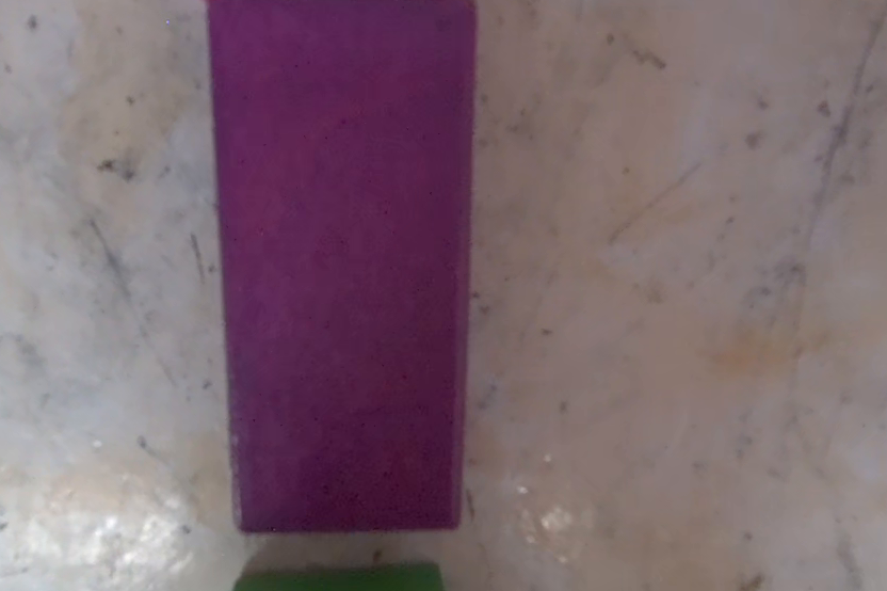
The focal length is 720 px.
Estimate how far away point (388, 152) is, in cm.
8.1
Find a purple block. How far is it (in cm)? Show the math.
Position in the image: (344, 77)
Edge pixels: (222, 262), (465, 261)
Apparent size = sqrt((465 - 222)**2 + (262 - 261)**2) = 243 px
True size ~ 2.8 cm
Depth = focal length * true size / apparent size = 720 * 2.8 / 243 = 8.3 cm
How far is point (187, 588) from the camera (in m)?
0.109
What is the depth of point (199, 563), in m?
0.109
